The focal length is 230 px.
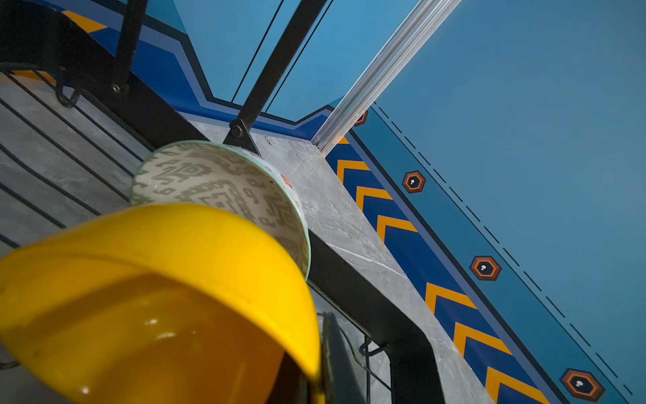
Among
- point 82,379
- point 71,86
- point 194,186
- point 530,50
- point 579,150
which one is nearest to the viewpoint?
point 82,379

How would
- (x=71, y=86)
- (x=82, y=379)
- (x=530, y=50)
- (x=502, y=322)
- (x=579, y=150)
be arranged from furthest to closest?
(x=502, y=322)
(x=530, y=50)
(x=579, y=150)
(x=71, y=86)
(x=82, y=379)

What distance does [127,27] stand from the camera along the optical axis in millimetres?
158

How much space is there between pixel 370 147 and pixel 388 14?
0.776 ft

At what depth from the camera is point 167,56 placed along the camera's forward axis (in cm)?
26.8

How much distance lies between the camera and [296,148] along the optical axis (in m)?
0.458

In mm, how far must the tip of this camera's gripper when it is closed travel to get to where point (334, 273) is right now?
125

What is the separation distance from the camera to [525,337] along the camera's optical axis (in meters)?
0.398

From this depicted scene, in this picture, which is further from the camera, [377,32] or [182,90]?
[377,32]

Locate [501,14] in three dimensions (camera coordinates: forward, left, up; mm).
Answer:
(392, -322, 295)

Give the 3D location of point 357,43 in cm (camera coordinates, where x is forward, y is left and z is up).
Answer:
(42.8, -7.8, 27.1)

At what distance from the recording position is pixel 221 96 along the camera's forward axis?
349 mm

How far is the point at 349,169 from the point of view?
22.50 inches

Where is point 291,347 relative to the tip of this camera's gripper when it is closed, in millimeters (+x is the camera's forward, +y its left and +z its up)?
(-35, 7, 13)

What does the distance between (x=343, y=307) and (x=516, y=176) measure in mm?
384

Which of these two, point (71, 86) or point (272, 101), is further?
point (272, 101)

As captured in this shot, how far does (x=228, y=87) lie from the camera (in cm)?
34.5

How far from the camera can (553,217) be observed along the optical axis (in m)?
0.369

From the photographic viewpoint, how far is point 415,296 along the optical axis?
0.408 m

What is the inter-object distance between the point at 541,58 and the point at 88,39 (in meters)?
0.585

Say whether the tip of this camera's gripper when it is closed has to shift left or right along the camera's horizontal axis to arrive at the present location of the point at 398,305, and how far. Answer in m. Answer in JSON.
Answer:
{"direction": "right", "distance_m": 0.128}

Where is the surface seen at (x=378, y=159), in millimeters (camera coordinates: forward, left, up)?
(529, -144, 82)

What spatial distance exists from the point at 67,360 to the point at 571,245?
57.4 centimetres

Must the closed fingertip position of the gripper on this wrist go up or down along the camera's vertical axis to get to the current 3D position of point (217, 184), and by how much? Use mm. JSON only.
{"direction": "up", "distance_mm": 60}

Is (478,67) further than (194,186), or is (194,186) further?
(478,67)

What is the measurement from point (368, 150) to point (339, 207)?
0.186m

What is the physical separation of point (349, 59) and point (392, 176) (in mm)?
245
